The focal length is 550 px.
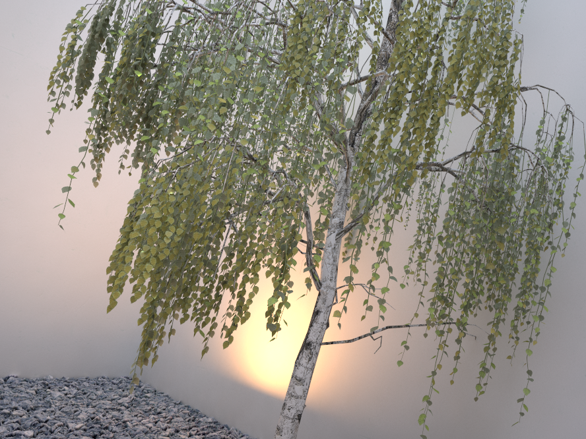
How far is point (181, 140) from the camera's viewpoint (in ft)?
7.18

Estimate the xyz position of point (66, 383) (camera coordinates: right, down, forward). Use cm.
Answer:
(-147, 113, 430)

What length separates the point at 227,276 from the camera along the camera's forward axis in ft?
6.28

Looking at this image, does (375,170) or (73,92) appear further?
(73,92)

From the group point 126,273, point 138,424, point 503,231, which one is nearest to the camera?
point 126,273

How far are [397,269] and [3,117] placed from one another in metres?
2.68

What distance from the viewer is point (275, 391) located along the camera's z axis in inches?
141

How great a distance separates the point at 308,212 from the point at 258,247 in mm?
712

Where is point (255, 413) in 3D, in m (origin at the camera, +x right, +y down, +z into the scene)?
(-0.21, 1.23, 3.66)

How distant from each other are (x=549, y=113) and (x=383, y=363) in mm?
1569

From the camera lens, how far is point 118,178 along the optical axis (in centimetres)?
459

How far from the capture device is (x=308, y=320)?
3.51 meters

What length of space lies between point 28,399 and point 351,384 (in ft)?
6.38

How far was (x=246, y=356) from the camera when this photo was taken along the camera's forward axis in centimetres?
386

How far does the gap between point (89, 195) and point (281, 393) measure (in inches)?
80.2

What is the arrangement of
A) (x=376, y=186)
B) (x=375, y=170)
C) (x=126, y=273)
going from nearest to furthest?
(x=126, y=273) → (x=375, y=170) → (x=376, y=186)

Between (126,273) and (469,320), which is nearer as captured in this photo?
(126,273)

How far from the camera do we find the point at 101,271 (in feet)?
15.0

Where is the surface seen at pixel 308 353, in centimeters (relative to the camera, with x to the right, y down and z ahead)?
(8, 63, 266)

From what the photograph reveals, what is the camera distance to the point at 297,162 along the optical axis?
2.13m

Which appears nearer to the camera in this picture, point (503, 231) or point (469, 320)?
point (503, 231)

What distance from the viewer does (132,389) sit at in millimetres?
1850

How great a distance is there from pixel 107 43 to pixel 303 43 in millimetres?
859
